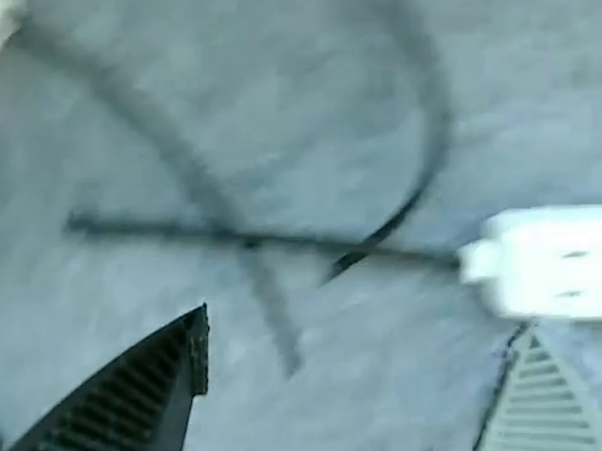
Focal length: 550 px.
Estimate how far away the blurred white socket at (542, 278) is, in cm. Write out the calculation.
Physical size ≈ 3.2 cm
Edges: (542, 207), (542, 317)
Size in the image = 317 - 207 = 110 px
Distance from the camera = focal length * physical size / size in the image = 550 * 3.2 / 110 = 16.0 cm
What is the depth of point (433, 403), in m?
0.189
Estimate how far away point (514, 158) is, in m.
0.163
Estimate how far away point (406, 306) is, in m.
0.179
